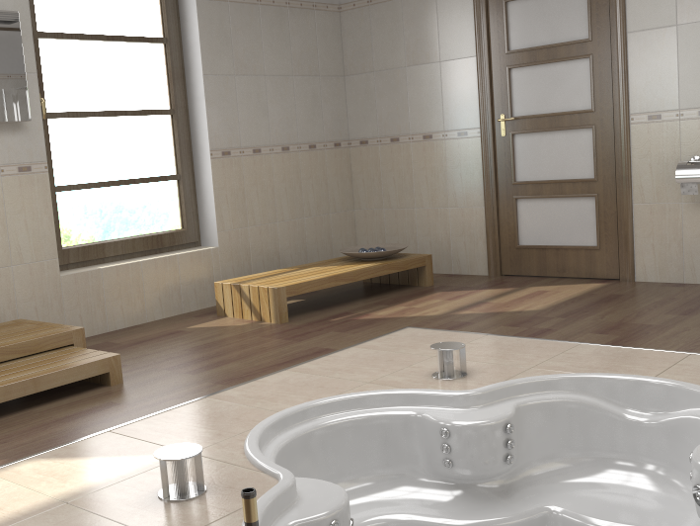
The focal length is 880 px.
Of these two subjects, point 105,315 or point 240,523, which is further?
point 105,315

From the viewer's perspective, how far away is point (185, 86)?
19.6 ft

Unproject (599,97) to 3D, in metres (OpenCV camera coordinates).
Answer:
(1.61, -1.07, 5.77)

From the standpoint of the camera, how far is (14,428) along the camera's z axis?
3.44 metres

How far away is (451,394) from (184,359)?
5.19 ft

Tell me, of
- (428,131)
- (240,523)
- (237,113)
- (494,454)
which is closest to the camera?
(240,523)

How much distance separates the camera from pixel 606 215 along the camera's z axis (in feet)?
19.2

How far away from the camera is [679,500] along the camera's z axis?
3.31m

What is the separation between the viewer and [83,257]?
536 centimetres

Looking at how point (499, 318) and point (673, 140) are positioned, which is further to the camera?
point (673, 140)

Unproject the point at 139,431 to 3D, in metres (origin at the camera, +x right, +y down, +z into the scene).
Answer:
(-0.80, 0.64, 3.30)

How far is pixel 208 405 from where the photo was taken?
3.58m

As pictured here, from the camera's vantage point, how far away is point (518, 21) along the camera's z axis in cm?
606

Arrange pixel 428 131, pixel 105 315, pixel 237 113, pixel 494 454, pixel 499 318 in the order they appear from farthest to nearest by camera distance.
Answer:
pixel 428 131 > pixel 237 113 > pixel 105 315 > pixel 499 318 > pixel 494 454

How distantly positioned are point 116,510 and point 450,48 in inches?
184

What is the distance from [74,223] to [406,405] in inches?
109

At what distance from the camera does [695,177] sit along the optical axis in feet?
17.4

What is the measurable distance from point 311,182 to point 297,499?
4302 millimetres

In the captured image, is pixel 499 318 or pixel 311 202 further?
pixel 311 202

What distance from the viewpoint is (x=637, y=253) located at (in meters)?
5.75

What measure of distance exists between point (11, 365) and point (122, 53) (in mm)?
2453

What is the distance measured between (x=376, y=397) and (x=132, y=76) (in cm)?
314

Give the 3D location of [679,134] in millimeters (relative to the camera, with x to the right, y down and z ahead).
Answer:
(2003, -780, 5481)
